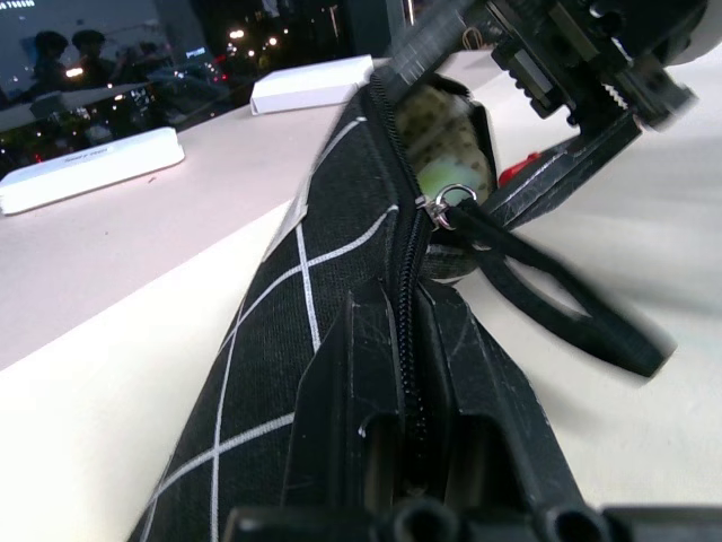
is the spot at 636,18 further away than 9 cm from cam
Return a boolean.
true
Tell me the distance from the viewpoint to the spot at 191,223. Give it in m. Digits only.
0.362
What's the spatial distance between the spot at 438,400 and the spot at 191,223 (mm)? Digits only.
338
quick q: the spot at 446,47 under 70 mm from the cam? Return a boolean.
false
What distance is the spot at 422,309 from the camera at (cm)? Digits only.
8.0
